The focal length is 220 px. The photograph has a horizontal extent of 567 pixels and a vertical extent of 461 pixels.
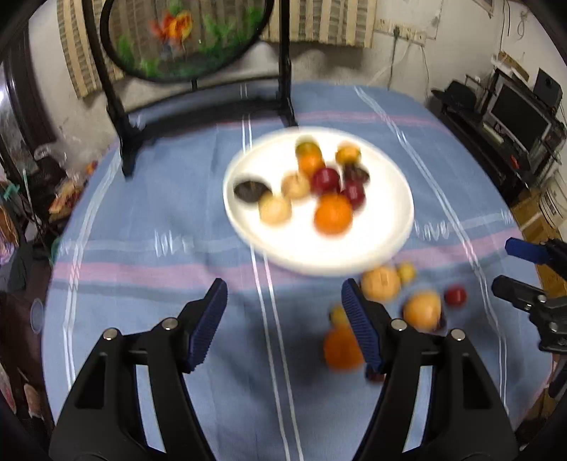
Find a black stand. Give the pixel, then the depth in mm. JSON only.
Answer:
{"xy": [199, 113], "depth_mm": 368}

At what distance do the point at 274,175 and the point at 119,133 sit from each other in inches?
12.75

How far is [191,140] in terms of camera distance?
0.387m

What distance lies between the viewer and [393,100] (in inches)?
18.63

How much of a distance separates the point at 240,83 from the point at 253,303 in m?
0.366

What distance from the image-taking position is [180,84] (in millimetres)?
302

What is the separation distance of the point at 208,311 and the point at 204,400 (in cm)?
16.4

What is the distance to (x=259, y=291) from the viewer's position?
227mm

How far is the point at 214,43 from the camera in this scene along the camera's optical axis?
26.0cm

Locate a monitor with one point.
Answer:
[517,117]

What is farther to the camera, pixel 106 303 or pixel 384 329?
pixel 106 303

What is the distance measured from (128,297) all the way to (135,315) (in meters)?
0.027

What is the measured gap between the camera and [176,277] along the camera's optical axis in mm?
233

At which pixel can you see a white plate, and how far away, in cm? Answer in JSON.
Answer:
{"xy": [372, 245], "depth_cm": 24.9}

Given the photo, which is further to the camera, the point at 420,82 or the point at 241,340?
the point at 420,82

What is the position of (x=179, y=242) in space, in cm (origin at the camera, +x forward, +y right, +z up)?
(25.7, -13.3, -2.2)

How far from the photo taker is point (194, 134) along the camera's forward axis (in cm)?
39.8

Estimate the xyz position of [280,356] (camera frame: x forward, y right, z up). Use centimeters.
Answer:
(19.1, -0.2, -13.2)

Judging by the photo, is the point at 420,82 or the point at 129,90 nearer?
the point at 129,90

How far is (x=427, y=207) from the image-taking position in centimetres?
28.8
